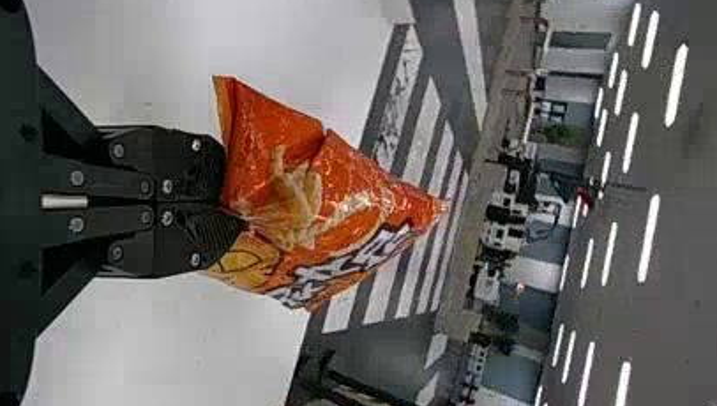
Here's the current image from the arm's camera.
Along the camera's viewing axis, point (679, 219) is 455.8 cm out.
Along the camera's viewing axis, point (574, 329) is 935.2 cm out.
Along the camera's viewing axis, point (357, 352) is 318.8 cm out.
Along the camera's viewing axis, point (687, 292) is 393.3 cm out.
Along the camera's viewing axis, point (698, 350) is 348.5 cm out.
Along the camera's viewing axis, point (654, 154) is 607.4 cm out.
